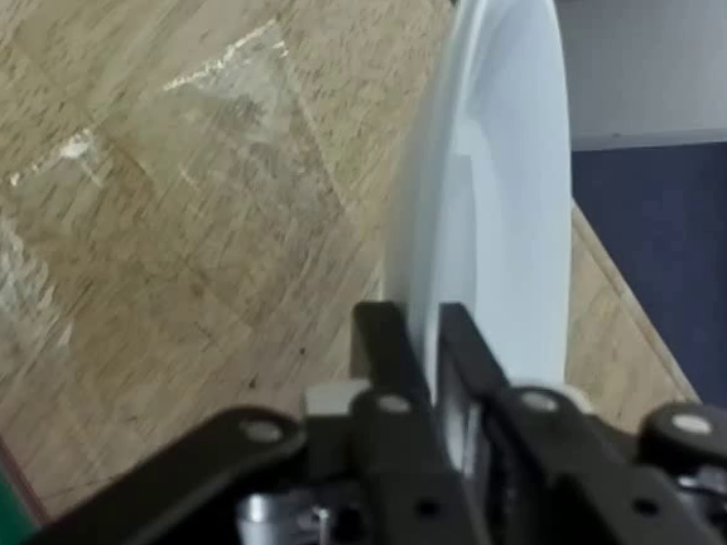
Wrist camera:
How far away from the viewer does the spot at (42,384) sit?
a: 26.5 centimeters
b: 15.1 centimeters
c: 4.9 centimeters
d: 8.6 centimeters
a: 26.5 centimeters
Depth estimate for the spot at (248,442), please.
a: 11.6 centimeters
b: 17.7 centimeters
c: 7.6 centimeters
a: 11.6 centimeters
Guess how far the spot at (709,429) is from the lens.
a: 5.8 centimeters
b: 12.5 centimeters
b: 12.5 centimeters
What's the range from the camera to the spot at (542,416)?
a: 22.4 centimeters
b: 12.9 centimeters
b: 12.9 centimeters
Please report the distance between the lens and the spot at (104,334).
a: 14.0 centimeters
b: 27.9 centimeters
b: 27.9 centimeters
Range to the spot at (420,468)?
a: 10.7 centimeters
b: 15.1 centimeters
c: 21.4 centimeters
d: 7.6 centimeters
a: 10.7 centimeters
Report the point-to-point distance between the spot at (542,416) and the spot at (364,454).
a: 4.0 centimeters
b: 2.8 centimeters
b: 2.8 centimeters
